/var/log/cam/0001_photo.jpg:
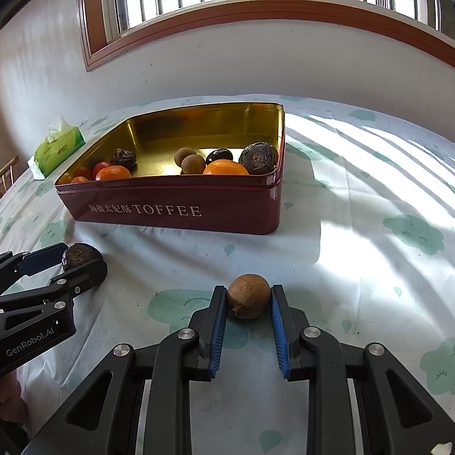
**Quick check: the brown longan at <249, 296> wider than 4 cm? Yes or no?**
no

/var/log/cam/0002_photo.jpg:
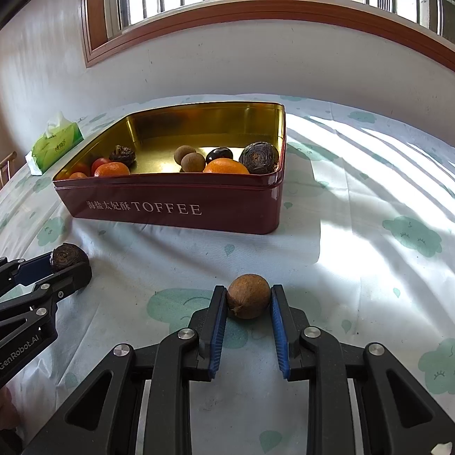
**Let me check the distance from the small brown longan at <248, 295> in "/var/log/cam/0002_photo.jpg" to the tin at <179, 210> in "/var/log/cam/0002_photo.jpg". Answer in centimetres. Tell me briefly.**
I'd say 8.4 cm.

